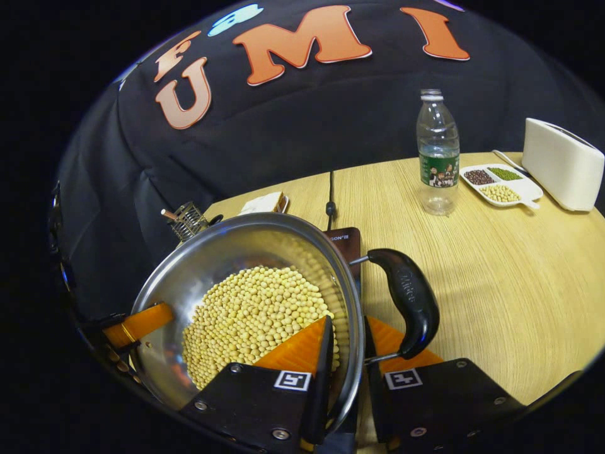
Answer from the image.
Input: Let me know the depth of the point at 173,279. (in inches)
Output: 7.9 in.
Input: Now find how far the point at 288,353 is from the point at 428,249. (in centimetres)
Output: 23.8 cm.
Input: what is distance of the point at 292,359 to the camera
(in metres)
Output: 0.082 m.
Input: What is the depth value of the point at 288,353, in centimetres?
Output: 8.8 cm.
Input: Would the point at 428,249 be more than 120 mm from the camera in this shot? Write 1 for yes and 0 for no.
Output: 1
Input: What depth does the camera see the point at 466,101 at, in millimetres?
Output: 317 mm.
